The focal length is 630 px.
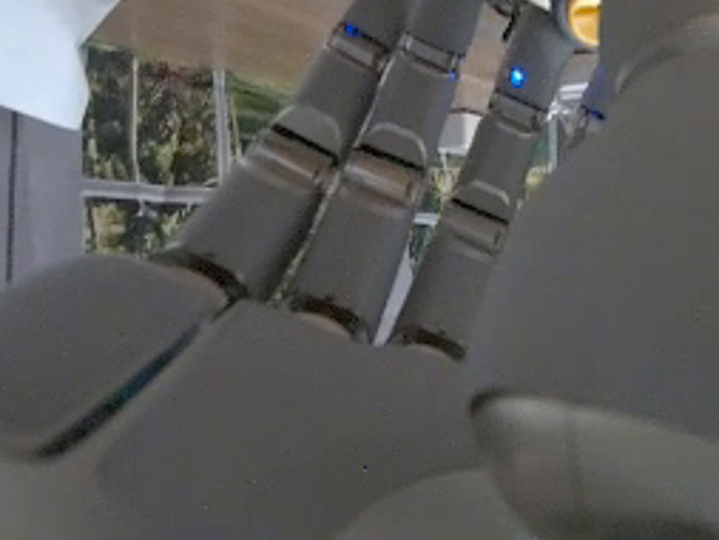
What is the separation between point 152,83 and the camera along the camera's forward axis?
0.558 m

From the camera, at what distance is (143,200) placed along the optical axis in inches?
21.48

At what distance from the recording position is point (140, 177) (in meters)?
0.545

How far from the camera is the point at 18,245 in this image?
0.484 meters

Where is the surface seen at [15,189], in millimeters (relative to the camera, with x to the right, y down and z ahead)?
(-216, -53, 484)

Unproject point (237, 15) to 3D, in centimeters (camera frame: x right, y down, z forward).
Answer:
(-7.7, -15.9, 44.2)

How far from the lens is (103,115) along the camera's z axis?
1.733 feet

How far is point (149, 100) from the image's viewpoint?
0.553m

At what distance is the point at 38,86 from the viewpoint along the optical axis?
13.35 inches

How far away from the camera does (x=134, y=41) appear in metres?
0.511

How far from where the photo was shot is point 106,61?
53.1cm
